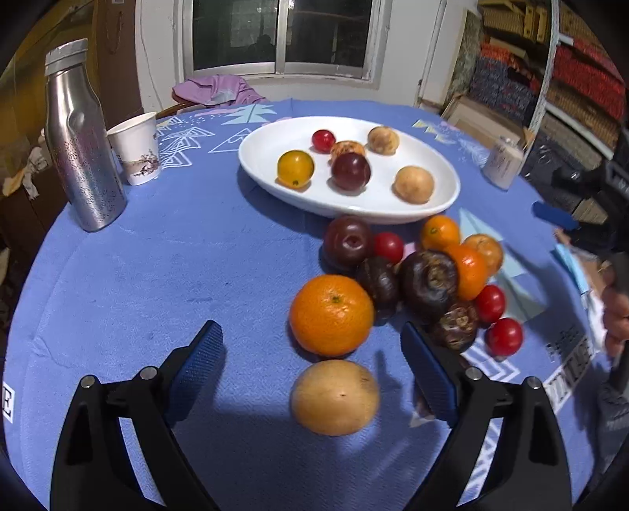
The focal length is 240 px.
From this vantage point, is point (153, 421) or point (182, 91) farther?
point (182, 91)

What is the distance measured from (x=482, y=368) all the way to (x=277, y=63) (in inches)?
60.21

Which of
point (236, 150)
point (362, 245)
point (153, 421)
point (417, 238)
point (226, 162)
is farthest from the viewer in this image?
point (236, 150)

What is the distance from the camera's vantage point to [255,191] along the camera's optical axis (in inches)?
9.43

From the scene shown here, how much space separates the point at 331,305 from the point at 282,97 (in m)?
1.381

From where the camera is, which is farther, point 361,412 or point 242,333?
point 242,333

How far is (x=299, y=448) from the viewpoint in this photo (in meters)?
0.099

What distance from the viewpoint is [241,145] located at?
0.787 ft

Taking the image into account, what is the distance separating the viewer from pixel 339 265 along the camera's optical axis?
0.166 m

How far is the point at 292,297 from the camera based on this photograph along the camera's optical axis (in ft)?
0.534

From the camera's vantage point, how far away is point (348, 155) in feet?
0.705

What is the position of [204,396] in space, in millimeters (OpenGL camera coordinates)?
(-61, -79, -113)

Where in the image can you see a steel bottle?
(79,138)

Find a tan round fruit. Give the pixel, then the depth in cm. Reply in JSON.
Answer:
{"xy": [335, 397], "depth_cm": 9.6}

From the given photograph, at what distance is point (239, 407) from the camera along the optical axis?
112 millimetres

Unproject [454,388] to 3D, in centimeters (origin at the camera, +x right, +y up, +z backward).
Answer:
(4.7, -4.2, -6.0)

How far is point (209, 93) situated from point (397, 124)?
838mm

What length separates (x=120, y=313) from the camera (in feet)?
0.447

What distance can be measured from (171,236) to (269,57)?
55.70 inches
